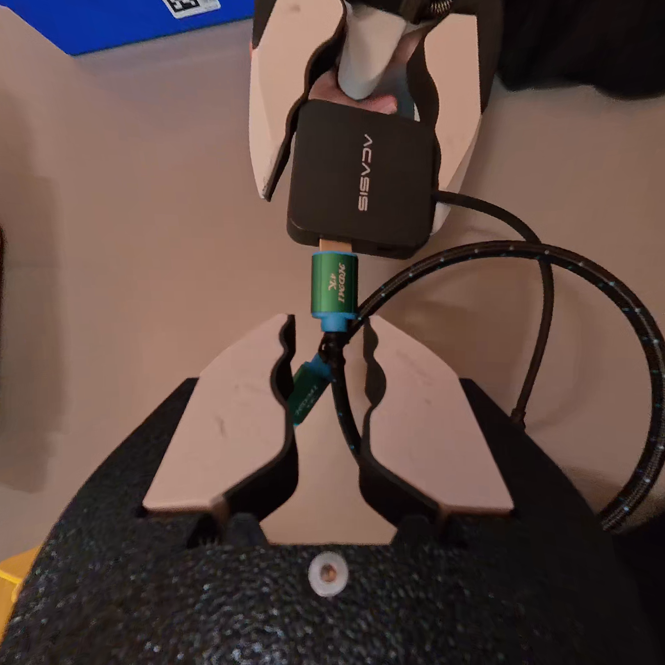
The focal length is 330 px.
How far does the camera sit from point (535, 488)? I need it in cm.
6.4 cm
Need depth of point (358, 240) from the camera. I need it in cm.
13.7 cm
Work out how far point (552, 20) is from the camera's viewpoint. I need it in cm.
21.3 cm
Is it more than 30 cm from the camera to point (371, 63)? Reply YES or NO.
NO
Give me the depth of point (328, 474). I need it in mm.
264 mm
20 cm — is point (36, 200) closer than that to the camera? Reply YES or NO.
NO
